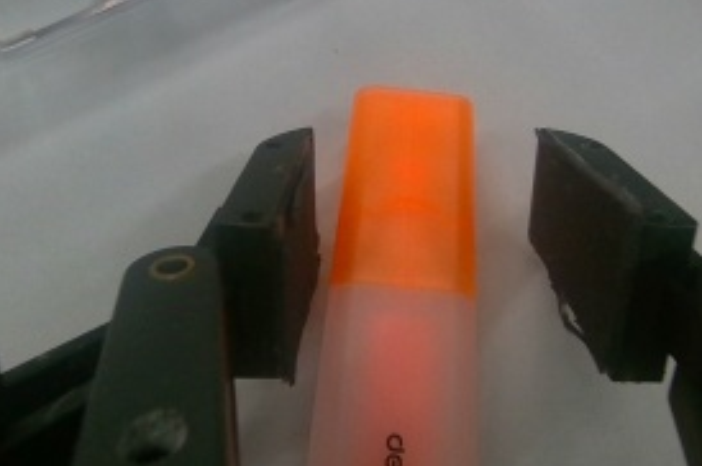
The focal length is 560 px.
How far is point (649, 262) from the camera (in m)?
0.067
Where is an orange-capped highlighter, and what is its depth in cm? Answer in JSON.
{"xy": [398, 390], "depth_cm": 7.9}
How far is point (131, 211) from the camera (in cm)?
10.8
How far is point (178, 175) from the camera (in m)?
0.112
